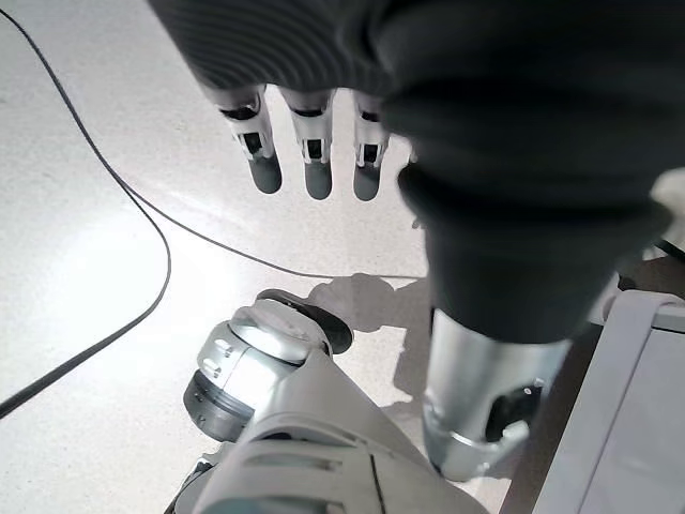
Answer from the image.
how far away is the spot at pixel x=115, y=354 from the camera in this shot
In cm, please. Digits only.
58
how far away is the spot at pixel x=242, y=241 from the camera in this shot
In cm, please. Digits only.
62
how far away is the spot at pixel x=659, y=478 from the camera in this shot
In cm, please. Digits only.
43
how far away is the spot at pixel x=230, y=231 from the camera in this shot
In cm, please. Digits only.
62
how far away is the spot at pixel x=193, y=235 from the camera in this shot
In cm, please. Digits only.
61
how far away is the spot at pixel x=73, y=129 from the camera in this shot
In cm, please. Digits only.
58
